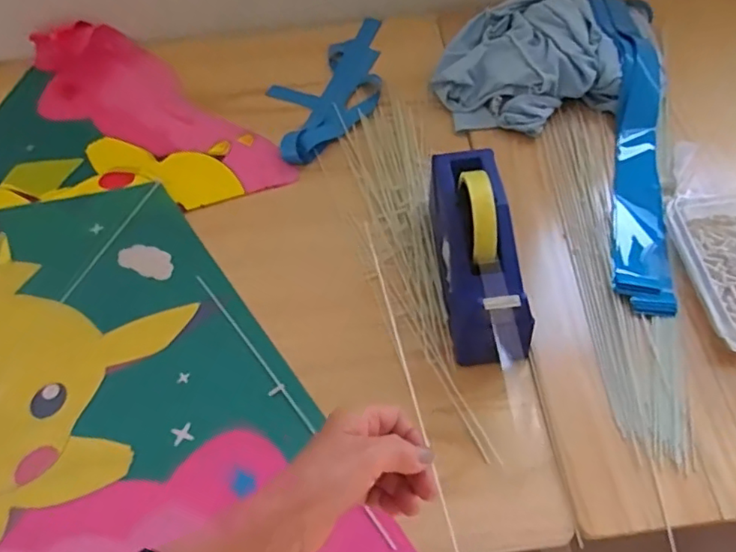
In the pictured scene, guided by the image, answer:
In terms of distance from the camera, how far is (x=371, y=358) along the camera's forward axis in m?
0.577

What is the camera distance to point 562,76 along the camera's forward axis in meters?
0.725

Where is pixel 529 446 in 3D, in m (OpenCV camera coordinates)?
(0.147, 0.155, 0.518)

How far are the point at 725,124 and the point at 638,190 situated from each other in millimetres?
176

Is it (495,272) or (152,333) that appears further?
(152,333)

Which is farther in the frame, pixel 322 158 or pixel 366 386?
pixel 322 158

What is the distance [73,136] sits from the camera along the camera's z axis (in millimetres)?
821

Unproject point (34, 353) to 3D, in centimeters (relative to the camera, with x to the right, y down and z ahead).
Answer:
(-34.4, 8.1, 61.1)

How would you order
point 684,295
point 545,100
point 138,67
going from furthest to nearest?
point 138,67
point 545,100
point 684,295

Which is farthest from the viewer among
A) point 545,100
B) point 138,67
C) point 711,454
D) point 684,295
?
point 138,67

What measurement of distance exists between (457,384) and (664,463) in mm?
191

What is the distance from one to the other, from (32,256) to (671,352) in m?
0.700

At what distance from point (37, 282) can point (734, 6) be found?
986 mm

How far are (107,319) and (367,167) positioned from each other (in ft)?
1.127

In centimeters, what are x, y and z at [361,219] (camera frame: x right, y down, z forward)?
(-0.7, -6.5, 67.8)

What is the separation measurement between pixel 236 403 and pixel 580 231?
1.337 feet

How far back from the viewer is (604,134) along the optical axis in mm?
720

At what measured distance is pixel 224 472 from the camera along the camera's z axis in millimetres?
528

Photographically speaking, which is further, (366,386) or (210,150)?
(210,150)

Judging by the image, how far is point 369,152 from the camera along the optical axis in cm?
73.5

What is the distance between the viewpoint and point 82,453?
0.547 m

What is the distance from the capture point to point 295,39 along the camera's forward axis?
88.4 cm

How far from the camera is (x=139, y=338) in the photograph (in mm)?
616
